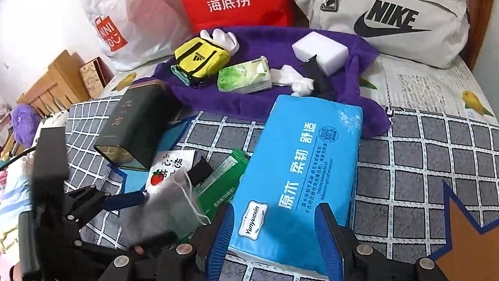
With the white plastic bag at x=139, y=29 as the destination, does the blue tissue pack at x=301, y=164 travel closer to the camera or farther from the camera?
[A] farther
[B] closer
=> [A] farther
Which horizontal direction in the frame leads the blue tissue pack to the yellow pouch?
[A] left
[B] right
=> [A] left
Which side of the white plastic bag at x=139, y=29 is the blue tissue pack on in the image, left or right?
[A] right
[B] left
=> [A] right
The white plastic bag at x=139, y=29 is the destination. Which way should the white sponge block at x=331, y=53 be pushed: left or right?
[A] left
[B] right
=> [A] left
